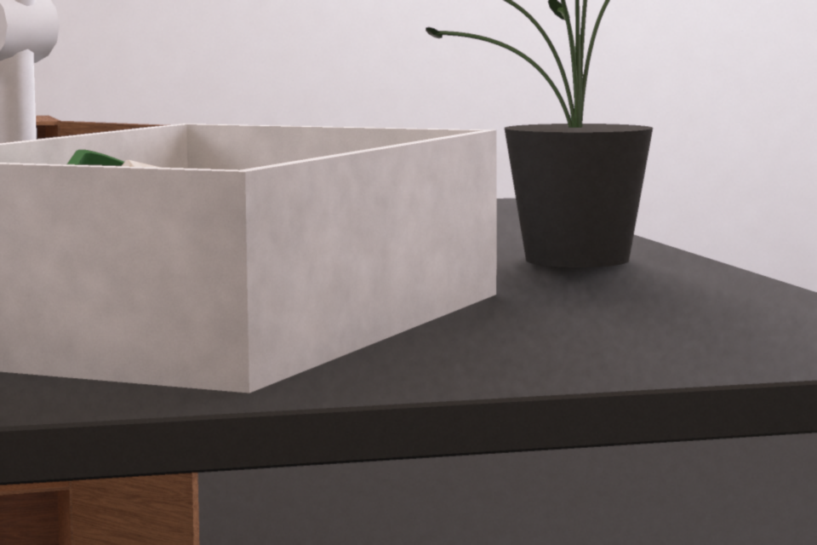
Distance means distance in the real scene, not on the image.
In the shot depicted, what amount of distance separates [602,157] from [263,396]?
0.547 metres

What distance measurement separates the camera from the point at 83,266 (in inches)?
40.06

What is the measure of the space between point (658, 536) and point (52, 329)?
102.35 inches

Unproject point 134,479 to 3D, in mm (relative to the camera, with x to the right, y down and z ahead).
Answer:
(-474, 358, 3144)

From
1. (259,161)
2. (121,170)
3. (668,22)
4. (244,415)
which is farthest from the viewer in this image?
(668,22)

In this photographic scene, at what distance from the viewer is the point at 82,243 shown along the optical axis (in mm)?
1016

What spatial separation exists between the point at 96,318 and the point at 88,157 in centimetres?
22.1

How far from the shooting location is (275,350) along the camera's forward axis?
1.012 metres

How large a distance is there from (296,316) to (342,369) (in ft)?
0.143

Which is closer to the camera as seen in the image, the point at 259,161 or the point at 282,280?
the point at 282,280

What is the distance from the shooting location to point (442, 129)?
1324 mm

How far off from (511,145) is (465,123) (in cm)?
309.5

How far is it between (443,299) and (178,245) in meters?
0.290

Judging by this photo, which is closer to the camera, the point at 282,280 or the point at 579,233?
the point at 282,280

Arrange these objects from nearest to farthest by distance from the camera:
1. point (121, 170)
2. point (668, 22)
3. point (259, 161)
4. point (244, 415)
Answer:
point (244, 415) < point (121, 170) < point (259, 161) < point (668, 22)

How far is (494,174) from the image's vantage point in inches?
51.76

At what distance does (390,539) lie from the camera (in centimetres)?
348.8

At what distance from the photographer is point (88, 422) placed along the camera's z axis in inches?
36.11

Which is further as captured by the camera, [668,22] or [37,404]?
[668,22]

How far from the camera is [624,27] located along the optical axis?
4661 millimetres

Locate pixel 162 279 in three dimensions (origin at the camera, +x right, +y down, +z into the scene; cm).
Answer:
(-13.5, 0.4, 99.8)

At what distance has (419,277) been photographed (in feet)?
3.924

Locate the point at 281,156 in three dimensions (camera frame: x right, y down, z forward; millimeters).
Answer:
(-96, -88, 1379)
